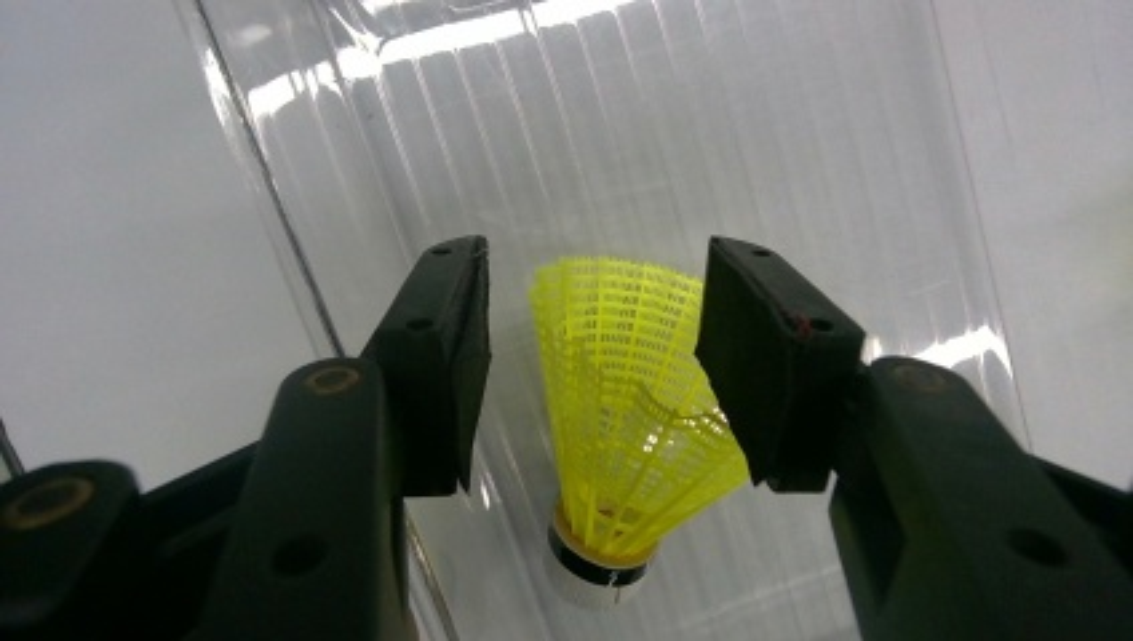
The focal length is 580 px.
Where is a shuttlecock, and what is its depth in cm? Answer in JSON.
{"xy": [648, 450], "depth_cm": 14.0}
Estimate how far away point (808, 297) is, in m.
0.088
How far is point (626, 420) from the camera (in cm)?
14.2
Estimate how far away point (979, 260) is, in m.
0.164
